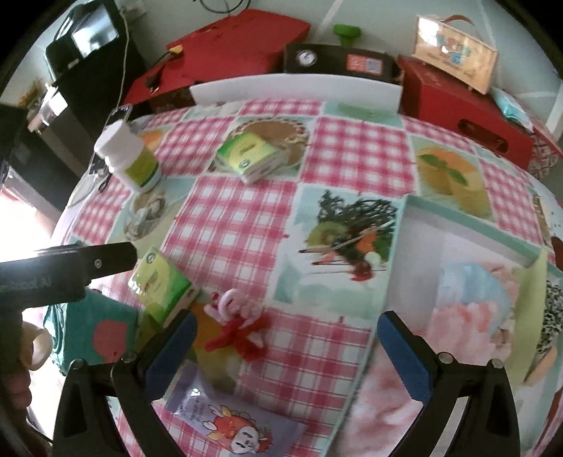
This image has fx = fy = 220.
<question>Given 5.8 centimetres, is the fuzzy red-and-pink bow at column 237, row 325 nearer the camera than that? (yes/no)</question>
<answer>no</answer>
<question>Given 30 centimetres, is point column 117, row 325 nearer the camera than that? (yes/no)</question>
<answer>yes</answer>
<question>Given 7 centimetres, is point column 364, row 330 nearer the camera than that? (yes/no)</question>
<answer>no</answer>
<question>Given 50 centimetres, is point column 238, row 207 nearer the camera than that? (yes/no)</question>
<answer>yes</answer>
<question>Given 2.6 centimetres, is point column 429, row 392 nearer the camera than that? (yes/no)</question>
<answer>no</answer>
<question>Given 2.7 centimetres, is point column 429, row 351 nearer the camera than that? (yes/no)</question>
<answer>no</answer>
